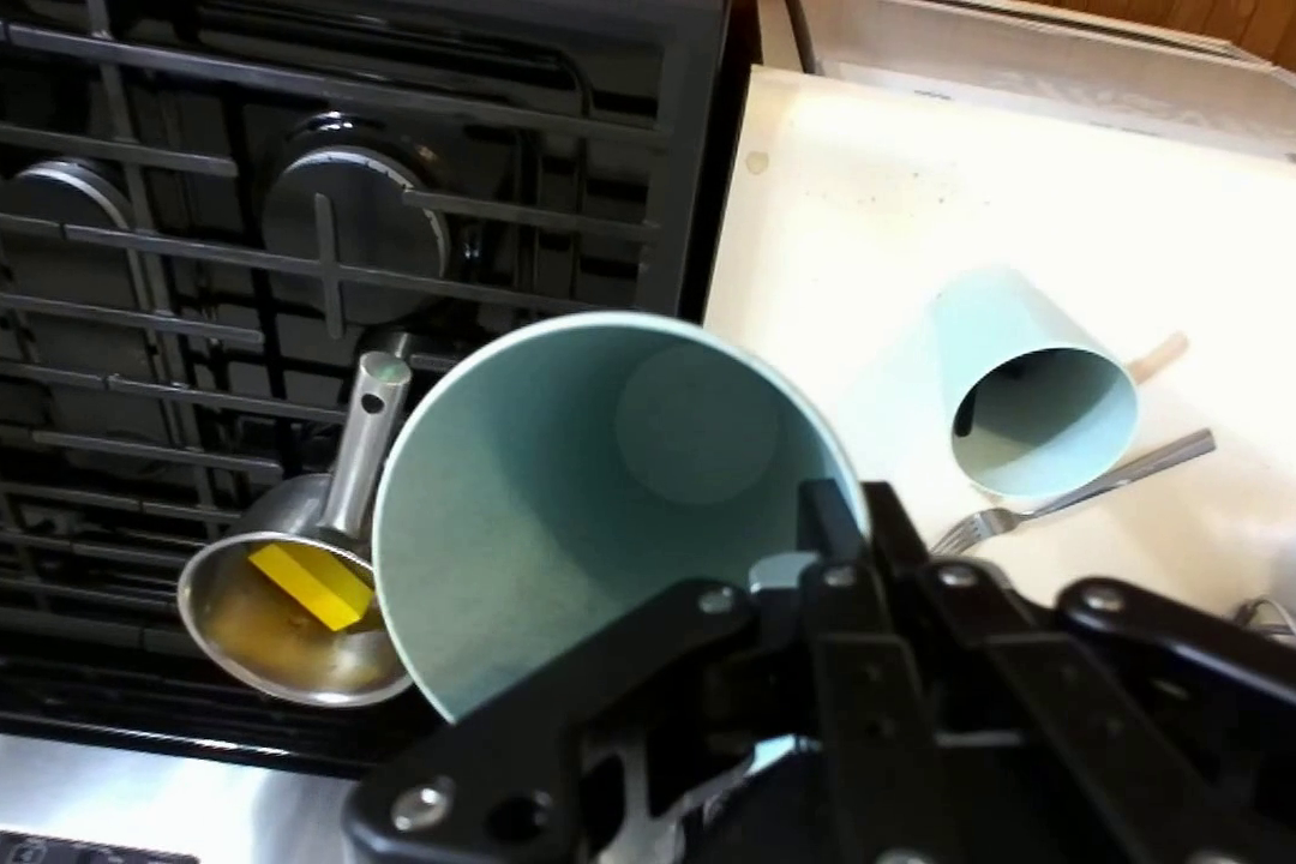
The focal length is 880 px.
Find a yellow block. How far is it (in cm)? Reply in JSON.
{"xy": [312, 583], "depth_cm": 58.7}
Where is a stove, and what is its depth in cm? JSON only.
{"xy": [690, 145], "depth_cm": 45.1}
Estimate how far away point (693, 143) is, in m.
0.450
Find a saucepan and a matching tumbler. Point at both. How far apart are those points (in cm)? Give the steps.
Saucepan: pixel (288, 510), depth ~ 54.3 cm
Matching tumbler: pixel (1032, 396), depth ~ 49.5 cm
Gap across the image ~ 44.5 cm
Depth gap = 54.3 - 49.5 = 4.8 cm
Straight-line distance = sqrt(gap across the image**2 + depth gap**2) = sqrt(44.5**2 + 4.8**2) = 44.8 cm
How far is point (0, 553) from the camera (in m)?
0.648
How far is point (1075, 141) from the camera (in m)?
0.469
